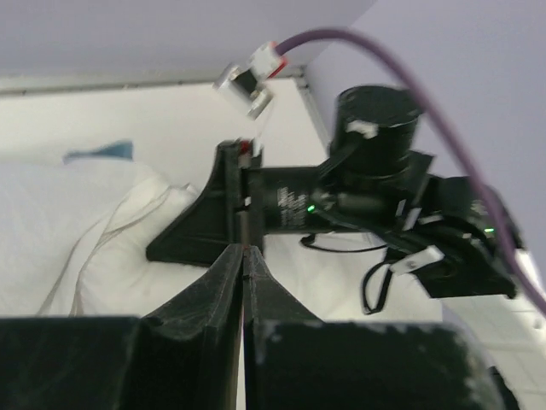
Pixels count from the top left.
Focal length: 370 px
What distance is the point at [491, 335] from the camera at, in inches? 11.4 in
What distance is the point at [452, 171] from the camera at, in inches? 29.0 in
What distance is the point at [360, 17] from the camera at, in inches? 31.2 in
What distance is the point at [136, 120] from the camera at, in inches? 23.7 in
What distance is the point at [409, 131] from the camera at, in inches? 9.6 in
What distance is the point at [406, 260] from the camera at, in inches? 10.4 in
